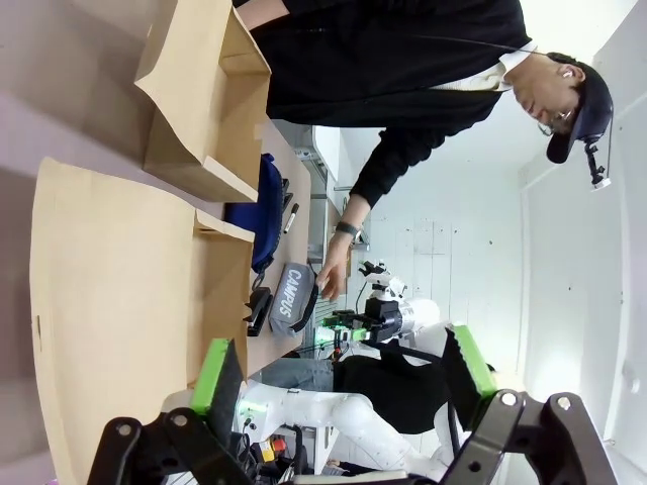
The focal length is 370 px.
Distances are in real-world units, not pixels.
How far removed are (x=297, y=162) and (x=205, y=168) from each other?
733mm

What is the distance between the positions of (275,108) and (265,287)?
0.417m

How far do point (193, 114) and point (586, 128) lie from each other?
0.760m

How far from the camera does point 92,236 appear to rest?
24.2 centimetres

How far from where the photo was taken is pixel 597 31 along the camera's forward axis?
5.492ft

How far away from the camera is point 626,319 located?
1757 mm

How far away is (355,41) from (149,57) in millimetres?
502

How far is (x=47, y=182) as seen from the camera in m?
0.199

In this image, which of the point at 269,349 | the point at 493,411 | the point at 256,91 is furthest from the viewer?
the point at 269,349

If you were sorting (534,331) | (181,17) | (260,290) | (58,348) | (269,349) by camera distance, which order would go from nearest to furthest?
(58,348) → (181,17) → (260,290) → (269,349) → (534,331)

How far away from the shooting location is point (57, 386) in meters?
0.193

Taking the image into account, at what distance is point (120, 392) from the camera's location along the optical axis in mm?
258

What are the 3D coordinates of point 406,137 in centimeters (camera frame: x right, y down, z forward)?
(21.2, -27.9, 88.7)

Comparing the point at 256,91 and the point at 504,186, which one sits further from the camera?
the point at 504,186

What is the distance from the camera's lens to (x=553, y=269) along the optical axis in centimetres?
277.0

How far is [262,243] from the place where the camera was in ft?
2.254

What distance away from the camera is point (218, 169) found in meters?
0.434

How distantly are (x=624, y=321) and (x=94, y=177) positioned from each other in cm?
267.4

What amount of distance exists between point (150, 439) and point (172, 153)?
37.6cm

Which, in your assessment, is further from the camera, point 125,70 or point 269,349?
point 269,349

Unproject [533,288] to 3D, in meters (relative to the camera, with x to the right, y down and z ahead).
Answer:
(2.004, 0.387, 3.099)

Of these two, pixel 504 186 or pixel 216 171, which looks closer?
pixel 216 171

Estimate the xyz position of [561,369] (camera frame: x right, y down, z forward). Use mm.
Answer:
(1934, 986, 2425)
